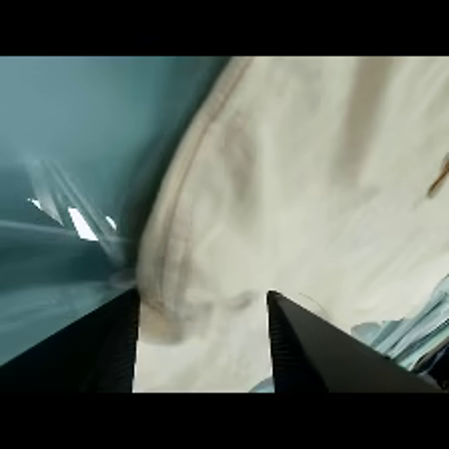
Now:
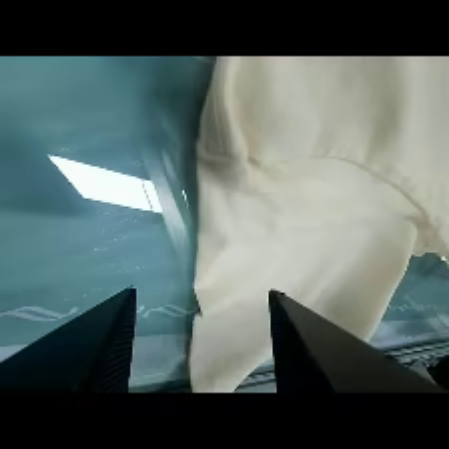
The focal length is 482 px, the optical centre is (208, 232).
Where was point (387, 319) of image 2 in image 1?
hidden
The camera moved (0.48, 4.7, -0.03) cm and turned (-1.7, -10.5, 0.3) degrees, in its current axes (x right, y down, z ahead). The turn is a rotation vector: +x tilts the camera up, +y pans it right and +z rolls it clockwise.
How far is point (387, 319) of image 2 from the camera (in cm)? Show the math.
Match in image 1: hidden, so can't triangulate
Estimated depth ≈ 45.6 cm
